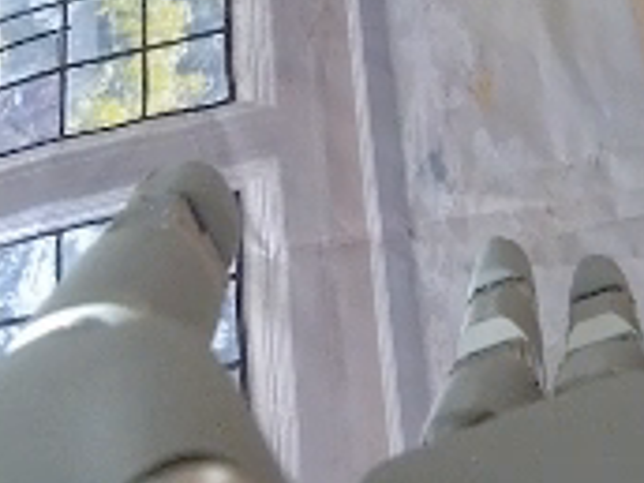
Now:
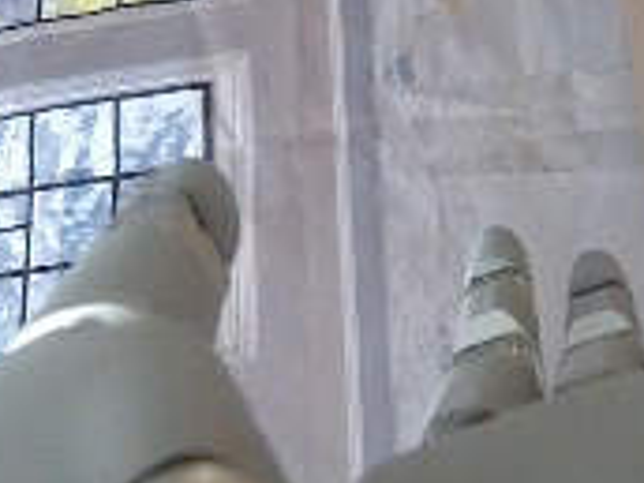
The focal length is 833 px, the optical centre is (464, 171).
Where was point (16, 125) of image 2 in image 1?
[43, 245]
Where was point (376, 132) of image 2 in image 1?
[411, 233]
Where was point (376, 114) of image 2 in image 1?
[410, 214]
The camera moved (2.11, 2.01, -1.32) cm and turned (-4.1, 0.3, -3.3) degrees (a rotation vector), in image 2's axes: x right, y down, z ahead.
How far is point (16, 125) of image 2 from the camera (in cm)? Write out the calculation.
Match in image 1: (43, 245)
Lens distortion: small, but non-square pixels can throw off triangulation
Depth by eye ≈ 61.5 cm
